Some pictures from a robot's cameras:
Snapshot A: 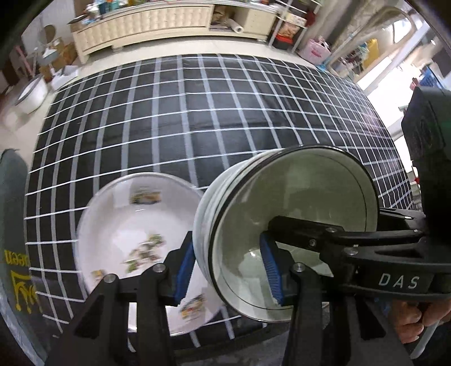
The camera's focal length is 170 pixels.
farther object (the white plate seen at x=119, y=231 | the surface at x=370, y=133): the surface at x=370, y=133
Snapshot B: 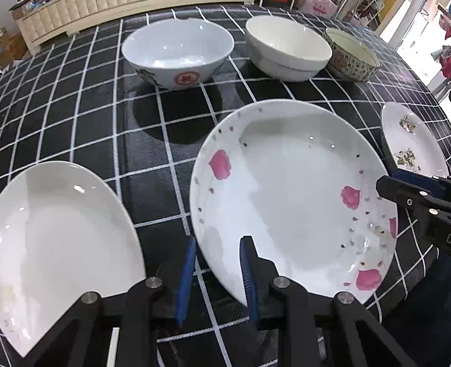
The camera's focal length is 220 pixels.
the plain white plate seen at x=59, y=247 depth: 131 mm
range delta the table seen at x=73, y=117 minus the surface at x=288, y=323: 136 mm
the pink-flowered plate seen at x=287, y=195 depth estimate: 180 mm
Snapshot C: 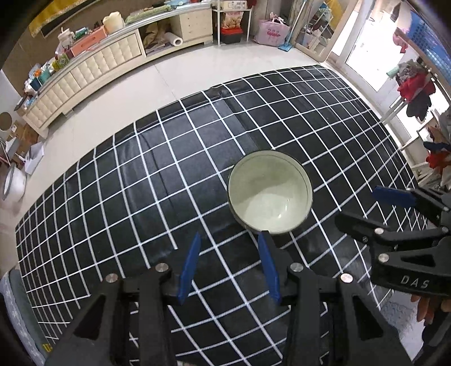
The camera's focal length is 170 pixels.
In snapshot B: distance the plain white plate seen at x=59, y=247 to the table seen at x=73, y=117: 147 mm
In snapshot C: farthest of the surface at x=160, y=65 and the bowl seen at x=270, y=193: the surface at x=160, y=65
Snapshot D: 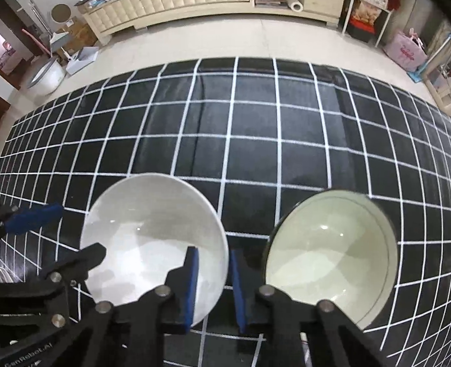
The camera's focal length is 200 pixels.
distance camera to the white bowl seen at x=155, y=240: 162 mm
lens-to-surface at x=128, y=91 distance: 234 mm
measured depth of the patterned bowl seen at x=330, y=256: 145 mm
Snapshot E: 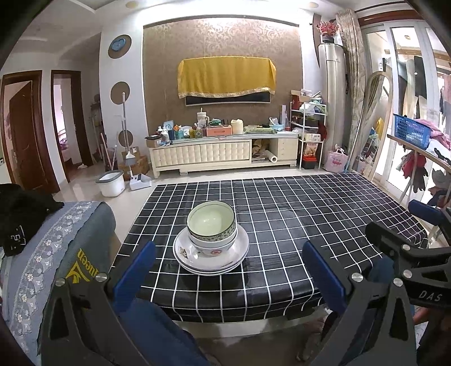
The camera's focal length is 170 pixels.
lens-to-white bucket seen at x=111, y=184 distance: 1467 mm
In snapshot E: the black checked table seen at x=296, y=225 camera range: 502 mm
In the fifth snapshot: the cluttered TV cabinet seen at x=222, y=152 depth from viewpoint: 1871 mm
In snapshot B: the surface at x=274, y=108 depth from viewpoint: 181 mm
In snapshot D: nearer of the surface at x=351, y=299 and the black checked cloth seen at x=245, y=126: the surface at x=351, y=299
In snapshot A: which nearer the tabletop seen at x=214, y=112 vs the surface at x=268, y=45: the tabletop seen at x=214, y=112
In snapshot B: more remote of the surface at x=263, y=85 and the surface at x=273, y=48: the surface at x=263, y=85
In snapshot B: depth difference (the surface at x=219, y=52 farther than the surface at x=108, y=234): 63 mm
